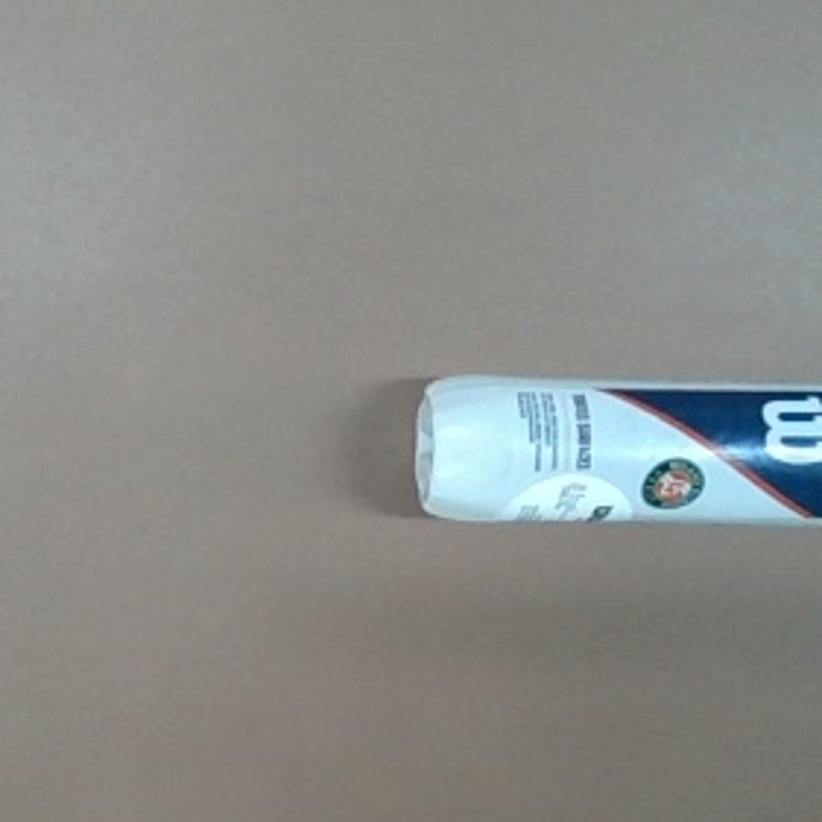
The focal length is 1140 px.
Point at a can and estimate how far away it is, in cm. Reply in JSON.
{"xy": [513, 449], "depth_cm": 55.0}
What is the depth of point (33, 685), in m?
0.644
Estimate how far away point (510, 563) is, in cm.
63.2
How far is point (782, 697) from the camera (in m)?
0.645
